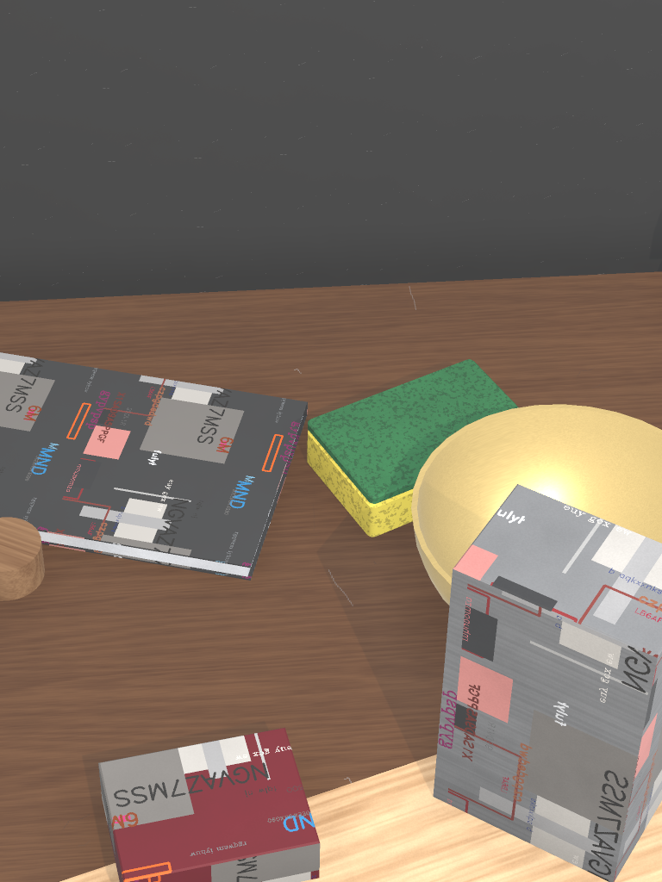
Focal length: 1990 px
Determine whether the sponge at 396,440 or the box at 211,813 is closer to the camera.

The box

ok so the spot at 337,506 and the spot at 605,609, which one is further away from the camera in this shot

The spot at 337,506

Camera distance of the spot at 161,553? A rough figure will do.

1059 millimetres

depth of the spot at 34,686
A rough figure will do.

1000 millimetres

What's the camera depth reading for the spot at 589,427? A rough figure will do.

1069 millimetres

